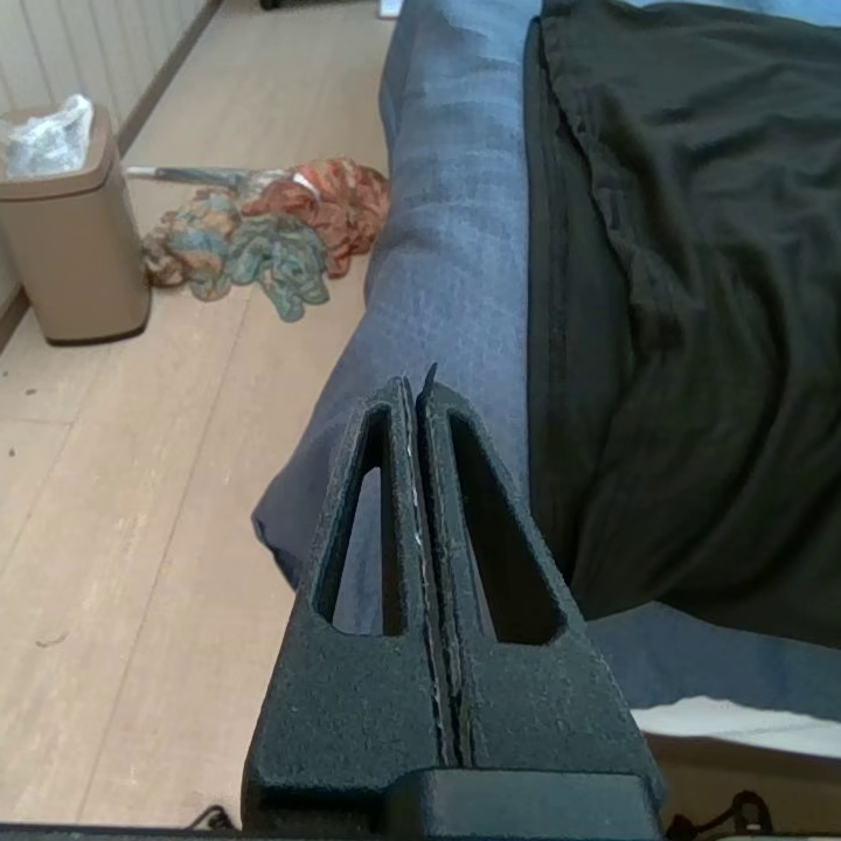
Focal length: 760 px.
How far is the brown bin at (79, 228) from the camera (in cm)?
113.7
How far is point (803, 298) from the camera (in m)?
0.364
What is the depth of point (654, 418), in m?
0.355
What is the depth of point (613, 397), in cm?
36.2
